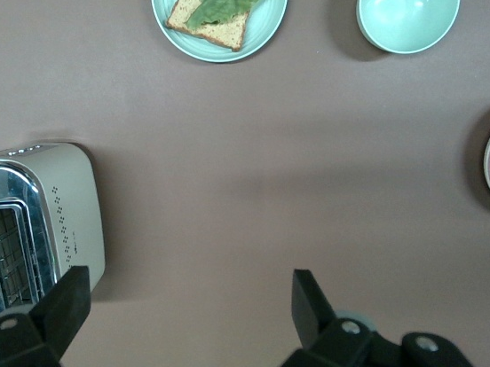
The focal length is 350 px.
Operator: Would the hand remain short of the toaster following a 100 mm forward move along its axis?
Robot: yep
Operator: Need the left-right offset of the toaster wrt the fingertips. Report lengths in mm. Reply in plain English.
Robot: It comes to 203 mm to the left.
